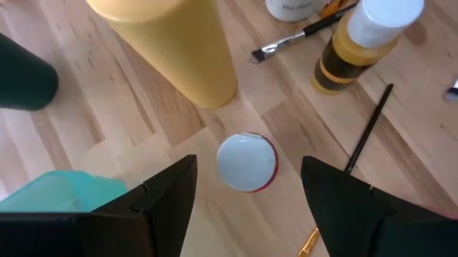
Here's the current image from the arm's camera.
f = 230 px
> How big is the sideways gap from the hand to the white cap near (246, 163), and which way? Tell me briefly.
Just about 0.4 cm left.
